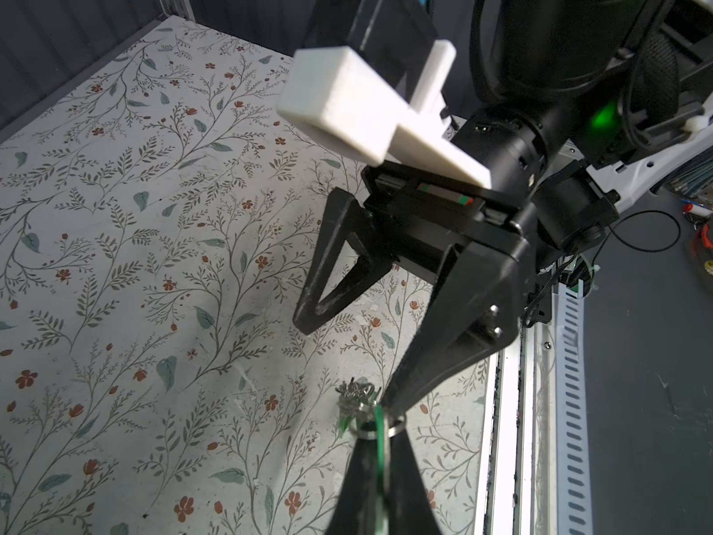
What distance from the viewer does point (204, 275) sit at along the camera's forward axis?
38.9cm

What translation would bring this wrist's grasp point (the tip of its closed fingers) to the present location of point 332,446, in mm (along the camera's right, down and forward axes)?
(-31, 123, 223)

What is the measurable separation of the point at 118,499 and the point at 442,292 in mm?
349

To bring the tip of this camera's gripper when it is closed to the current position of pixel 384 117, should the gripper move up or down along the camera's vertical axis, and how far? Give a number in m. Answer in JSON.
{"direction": "up", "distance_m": 0.094}

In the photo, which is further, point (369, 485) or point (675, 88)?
point (675, 88)

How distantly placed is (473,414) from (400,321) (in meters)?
0.131

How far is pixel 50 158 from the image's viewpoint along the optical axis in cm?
44.4

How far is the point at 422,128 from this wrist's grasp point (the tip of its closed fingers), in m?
0.097

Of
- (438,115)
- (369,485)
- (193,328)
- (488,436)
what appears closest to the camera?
(369,485)

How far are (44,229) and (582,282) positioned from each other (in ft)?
2.381

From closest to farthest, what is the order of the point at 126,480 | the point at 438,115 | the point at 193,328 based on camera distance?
the point at 438,115
the point at 126,480
the point at 193,328

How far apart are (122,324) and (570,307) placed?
57.1 centimetres

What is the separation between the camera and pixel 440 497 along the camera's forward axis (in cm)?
30.3

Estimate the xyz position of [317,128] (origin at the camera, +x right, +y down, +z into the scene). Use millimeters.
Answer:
(-11, -38, 89)

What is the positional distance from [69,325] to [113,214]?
138mm

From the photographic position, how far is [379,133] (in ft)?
0.304

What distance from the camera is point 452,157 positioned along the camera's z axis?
11.5 cm

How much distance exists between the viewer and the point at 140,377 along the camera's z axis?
33.2cm

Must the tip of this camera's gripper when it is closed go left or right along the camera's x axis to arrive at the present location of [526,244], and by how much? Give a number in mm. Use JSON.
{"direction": "right", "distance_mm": 64}

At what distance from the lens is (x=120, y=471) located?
297mm

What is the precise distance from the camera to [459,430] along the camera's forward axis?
0.332m

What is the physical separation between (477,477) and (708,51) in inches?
14.68

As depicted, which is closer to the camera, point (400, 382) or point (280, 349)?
point (400, 382)

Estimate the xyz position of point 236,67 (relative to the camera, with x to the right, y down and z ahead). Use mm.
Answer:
(-217, -344, 572)

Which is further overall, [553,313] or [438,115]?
[553,313]

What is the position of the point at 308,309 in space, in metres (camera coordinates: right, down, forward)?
(-0.026, 0.022, 0.173)

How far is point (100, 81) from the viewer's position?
0.518 m
